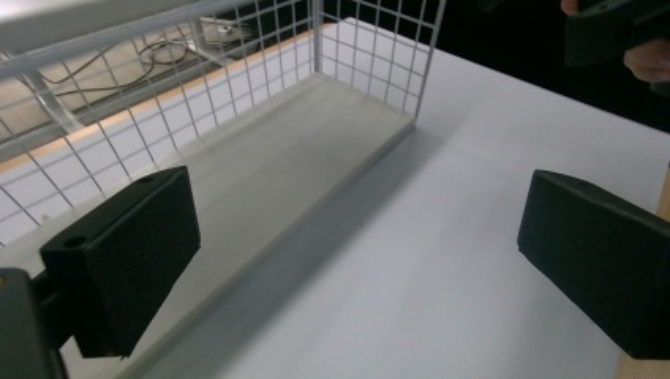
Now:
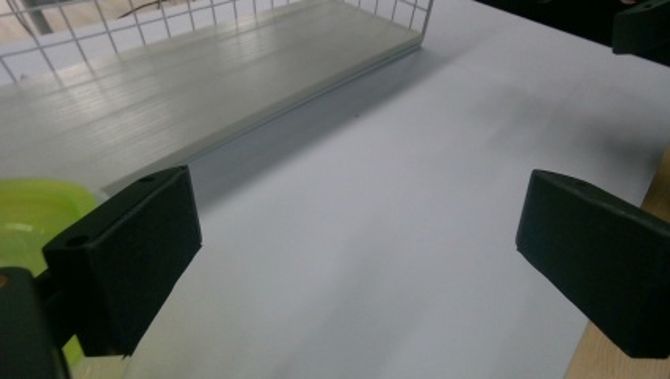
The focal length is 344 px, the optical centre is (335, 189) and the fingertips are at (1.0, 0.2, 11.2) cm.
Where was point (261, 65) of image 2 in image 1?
[268, 177]
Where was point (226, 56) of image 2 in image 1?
[233, 168]
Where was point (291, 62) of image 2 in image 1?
[296, 170]
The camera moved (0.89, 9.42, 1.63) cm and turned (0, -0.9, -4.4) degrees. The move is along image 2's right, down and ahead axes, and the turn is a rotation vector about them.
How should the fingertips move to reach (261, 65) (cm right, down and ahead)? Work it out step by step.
Match in image 1: (268, 177)
Lens distortion: small
Corrected for the turn = (268, 177) rotated by (0, 0.9, 4.4) degrees = (275, 172)
Shift in y = 172 - 65 = 107 px
Pixels from centre = 172 - 189 = -17 px
Depth = (focal length × move down - pixels from centre × move ahead) / shift = (344 × 9.42 - (-17) × 1.63) / 107 = (3240.48 - (-27.71)) / 107 = 3268.19 / 107 = 30.5 cm
Right of the camera = (x - centre x) × depth / focal length = (261 - 335) × 30.5 / 344 = -6.6 cm
Down from the camera = (y - centre y) × depth / focal length = (65 - 189) × 30.5 / 344 = -11.0 cm
Offset = (right, down, depth) - fingertips = (-6.6, -11.0, 30.5) - (1.0, 0.2, 11.2) = (-7.6, -11.2, 19.3) cm
If I closed now, would that point be between the fingertips? no
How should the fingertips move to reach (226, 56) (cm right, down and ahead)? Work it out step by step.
Match in image 1: (233, 168)
Lens distortion: small
Corrected for the turn = (233, 168) rotated by (0, 0.9, 4.4) degrees = (241, 161)
Shift in y = 161 - 56 = 105 px
Pixels from centre = 161 - 189 = -28 px
Depth = (focal length × move down - pixels from centre × move ahead) / shift = (344 × 9.42 - (-28) × 1.63) / 105 = (3240.48 - (-45.64)) / 105 = 3286.12 / 105 = 31.3 cm
Right of the camera ≈ -9.9 cm
Down from the camera ≈ -12.3 cm
Offset = (right, down, depth) - fingertips = (-9.9, -12.3, 31.3) - (1.0, 0.2, 11.2) = (-10.9, -12.5, 20.1) cm
If I closed now, would that point be between the fingertips? no
